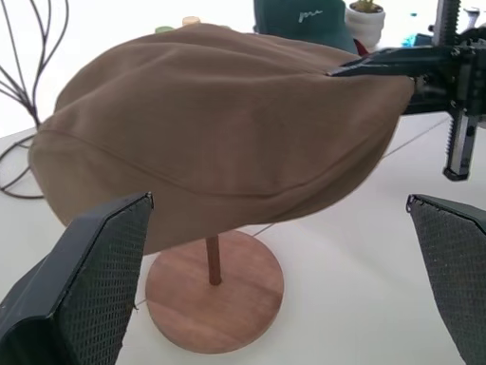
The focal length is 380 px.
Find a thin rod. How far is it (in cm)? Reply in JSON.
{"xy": [213, 259], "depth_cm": 36.2}
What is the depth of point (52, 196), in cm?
21.0
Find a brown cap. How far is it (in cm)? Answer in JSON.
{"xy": [218, 127], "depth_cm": 18.9}
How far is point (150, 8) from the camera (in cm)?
77.7
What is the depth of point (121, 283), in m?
0.082
